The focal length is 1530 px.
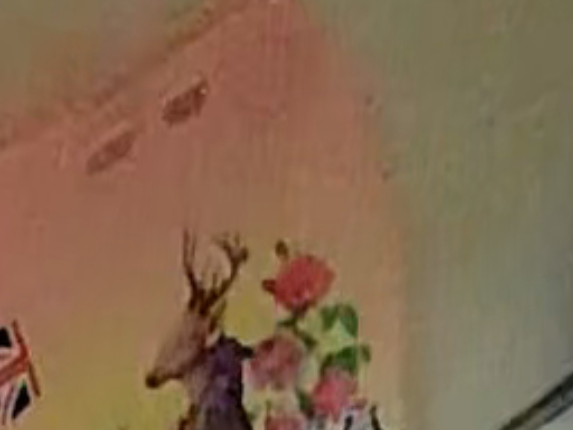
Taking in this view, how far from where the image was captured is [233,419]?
79.7cm

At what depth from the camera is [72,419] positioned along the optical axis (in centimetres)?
72.2

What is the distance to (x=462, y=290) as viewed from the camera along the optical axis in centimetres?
102.6

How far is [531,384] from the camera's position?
1081 millimetres

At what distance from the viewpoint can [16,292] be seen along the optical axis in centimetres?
94.4

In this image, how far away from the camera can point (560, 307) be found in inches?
43.65

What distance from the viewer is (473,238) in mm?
1010

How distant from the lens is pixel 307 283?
80.9 centimetres

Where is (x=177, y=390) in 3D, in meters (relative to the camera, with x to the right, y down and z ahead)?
(-0.055, 0.089, 0.773)

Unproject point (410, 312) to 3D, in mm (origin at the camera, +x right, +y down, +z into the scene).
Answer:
(84, 66, 1031)

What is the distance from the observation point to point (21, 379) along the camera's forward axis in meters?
0.684
